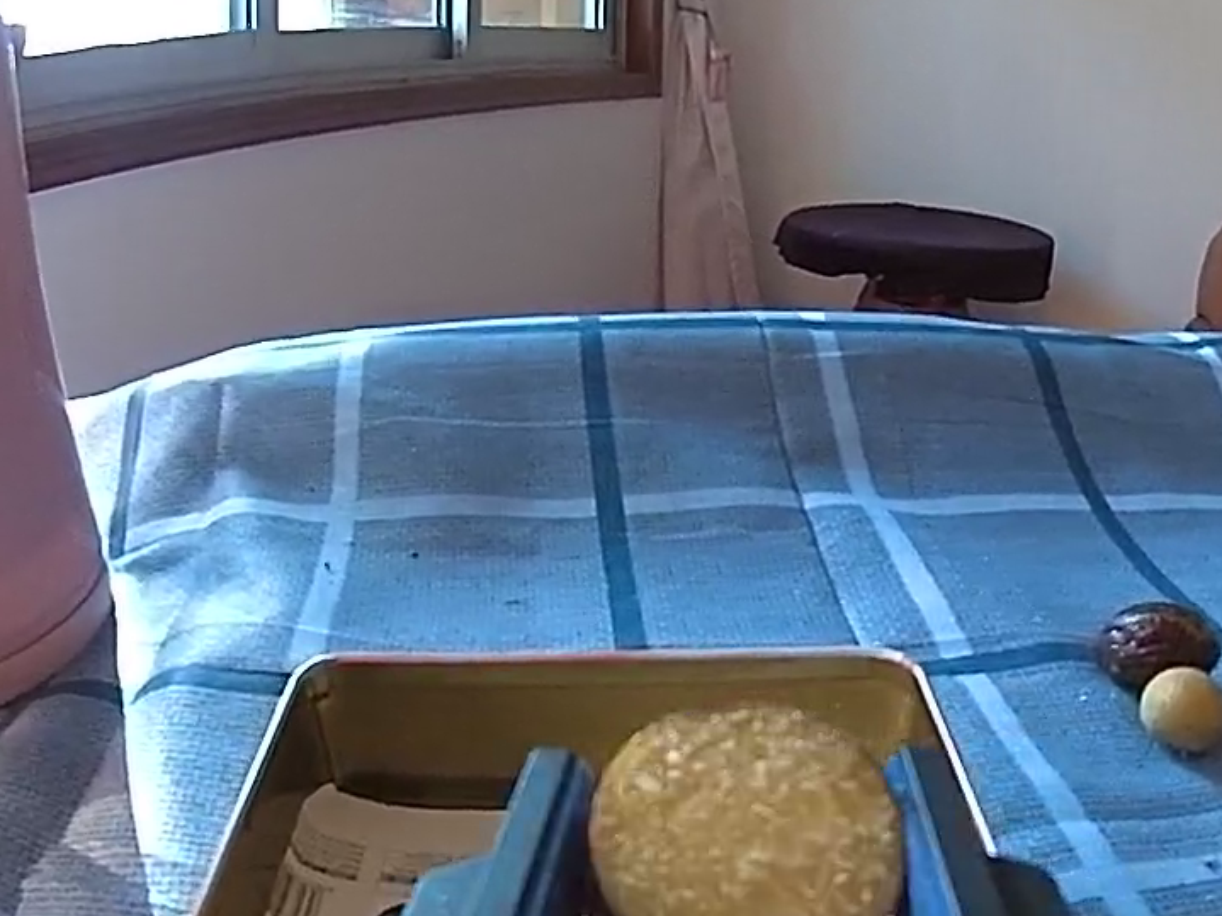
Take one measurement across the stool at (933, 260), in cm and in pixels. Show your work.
True span: about 57.5 cm
Edges: (778, 251), (1053, 267)
Apparent span = sqrt((1053 - 778)^2 + (267 - 251)^2) = 275 px
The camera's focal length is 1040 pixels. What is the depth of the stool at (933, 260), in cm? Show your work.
Distance = focal length * true span / apparent span = 1040 * 57.5 / 275 = 217.5 cm
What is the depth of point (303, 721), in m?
0.227
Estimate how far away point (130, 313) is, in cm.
108.6
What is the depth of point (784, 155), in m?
2.558
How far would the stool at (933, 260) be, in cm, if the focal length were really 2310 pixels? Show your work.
Distance = focal length * true span / apparent span = 2310 * 57.5 / 275 = 483.0 cm
